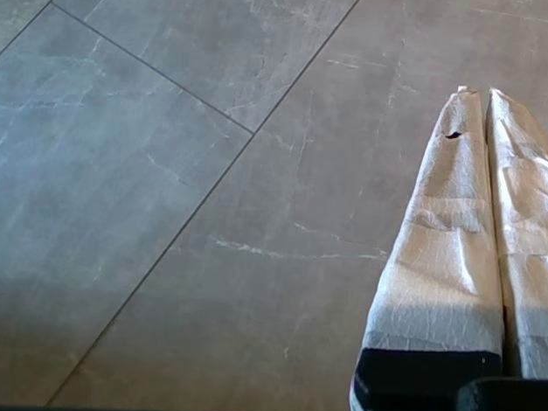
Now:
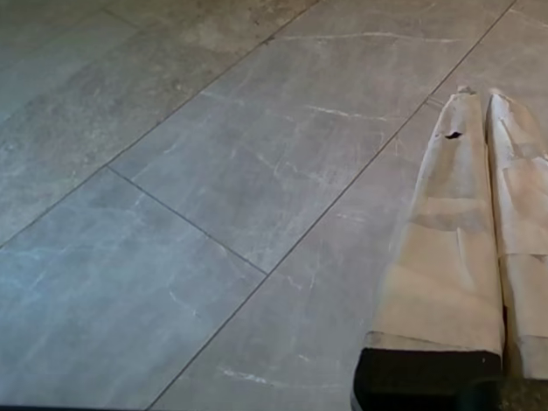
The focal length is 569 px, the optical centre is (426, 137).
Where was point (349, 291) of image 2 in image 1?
[345, 153]
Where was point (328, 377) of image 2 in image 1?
[327, 247]
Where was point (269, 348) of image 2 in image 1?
[262, 216]
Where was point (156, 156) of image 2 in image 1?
out of view
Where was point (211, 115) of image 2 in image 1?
out of view
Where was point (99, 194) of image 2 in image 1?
[49, 39]
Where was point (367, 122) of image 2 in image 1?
out of view
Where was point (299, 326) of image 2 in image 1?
[293, 192]
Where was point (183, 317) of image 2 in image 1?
[166, 184]
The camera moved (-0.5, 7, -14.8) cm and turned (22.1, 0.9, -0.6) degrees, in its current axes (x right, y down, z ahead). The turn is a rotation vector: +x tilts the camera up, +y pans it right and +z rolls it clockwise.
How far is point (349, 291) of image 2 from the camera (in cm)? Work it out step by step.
Match in image 1: (345, 153)
Lens distortion: small
Corrected for the turn = (345, 153) rotated by (-22.1, -0.9, 0.6) degrees = (326, 386)
Shift in y = 386 - 291 = 95 px
Pixels from centre = 386 - 137 = 249 px
Depth = (focal length * move down - pixels from centre * move ahead) / shift = (569 * 7 - 249 * (-14.8)) / 95 = (3983 - (-3685.2)) / 95 = 7668.2 / 95 = 80.7 cm
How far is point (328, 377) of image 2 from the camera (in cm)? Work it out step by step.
Match in image 1: (327, 247)
Lens distortion: small
Corrected for the turn = (327, 247) rotated by (-22.1, -0.9, 0.6) degrees = (297, 507)
Shift in y = 507 - 377 = 130 px
Pixels from centre = 507 - 137 = 370 px
Depth = (focal length * move down - pixels from centre * move ahead) / shift = (569 * 7 - 370 * (-14.8)) / 130 = (3983 - (-5476)) / 130 = 9459 / 130 = 72.8 cm
